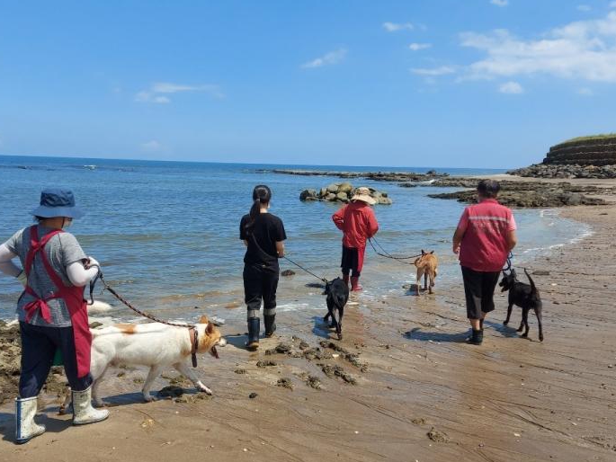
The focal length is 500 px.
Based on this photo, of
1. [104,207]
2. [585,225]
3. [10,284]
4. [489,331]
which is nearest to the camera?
[489,331]

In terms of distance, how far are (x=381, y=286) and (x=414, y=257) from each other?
337 cm

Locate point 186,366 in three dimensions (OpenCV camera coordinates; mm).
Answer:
(-1251, 1394, 4974)

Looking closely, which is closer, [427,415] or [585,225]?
[427,415]

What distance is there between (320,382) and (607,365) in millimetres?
3370

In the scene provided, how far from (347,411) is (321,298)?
4911 millimetres

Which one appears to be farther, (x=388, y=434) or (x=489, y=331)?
(x=489, y=331)

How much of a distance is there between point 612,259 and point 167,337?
12168 mm

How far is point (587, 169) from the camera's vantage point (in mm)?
48876

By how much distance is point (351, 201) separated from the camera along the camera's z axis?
8.83 meters

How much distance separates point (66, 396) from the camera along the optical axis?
4528mm

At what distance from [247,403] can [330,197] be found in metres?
35.0

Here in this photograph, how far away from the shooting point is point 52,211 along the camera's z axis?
12.1 ft

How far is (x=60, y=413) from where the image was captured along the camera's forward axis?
14.2ft

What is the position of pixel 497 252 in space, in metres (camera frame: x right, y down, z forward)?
(2.46, 0.29, 6.76)

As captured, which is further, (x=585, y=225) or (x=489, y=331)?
(x=585, y=225)

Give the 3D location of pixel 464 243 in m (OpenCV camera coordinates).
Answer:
(2.09, 0.17, 6.93)

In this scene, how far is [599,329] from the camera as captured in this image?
7.44 metres

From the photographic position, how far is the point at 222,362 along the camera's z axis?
5.91 m

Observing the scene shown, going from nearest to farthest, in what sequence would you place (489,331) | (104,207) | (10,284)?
(489,331) < (10,284) < (104,207)

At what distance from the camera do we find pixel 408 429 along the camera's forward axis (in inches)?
173

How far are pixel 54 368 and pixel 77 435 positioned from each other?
171cm

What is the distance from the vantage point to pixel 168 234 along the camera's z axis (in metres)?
17.8
